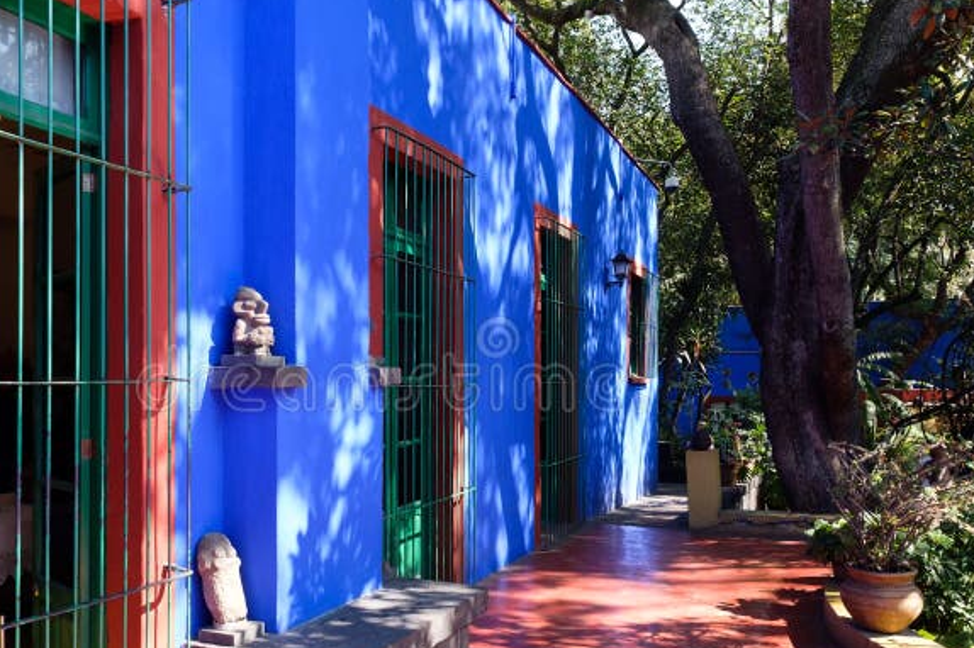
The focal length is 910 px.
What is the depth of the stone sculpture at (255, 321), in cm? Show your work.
Edges: (251, 287), (252, 356)
Physical size: about 26.8 cm
Apparent size = sqrt((252 - 251)^2 + (356 - 287)^2) = 69 px
Distance from the camera = focal length * physical size / apparent size = 910 * 26.8 / 69 = 353.4 cm
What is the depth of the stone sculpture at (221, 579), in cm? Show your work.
Edges: (214, 531), (227, 625)
Physical size: about 36.1 cm
Apparent size = sqrt((227 - 214)^2 + (625 - 531)^2) = 95 px
Distance from the camera = focal length * physical size / apparent size = 910 * 36.1 / 95 = 345.8 cm
